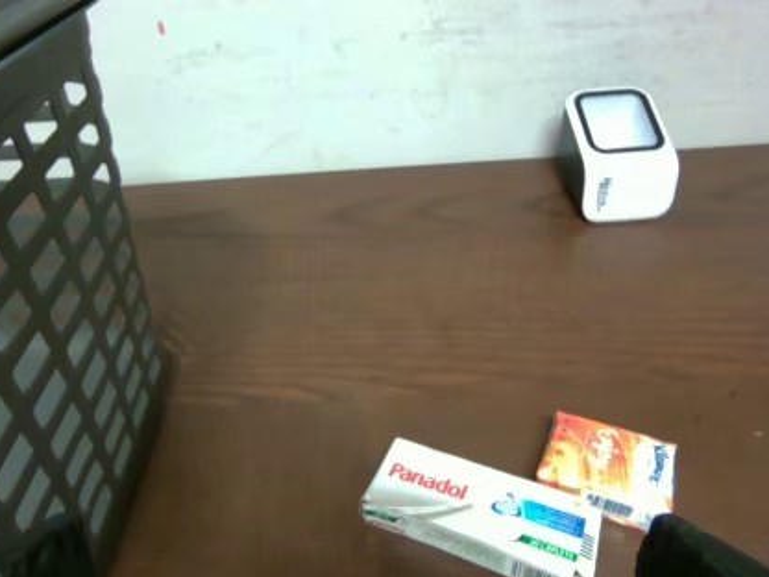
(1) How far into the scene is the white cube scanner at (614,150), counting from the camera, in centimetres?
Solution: About 54.1 centimetres.
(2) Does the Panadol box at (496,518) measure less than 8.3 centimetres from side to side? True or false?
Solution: true
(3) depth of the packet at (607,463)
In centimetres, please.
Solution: About 35.0 centimetres.
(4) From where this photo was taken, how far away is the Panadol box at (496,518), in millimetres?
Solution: I'd estimate 332 millimetres.
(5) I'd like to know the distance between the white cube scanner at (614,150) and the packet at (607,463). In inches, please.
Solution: Approximately 12.6 inches.
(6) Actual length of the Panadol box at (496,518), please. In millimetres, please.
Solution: 126 millimetres or so.
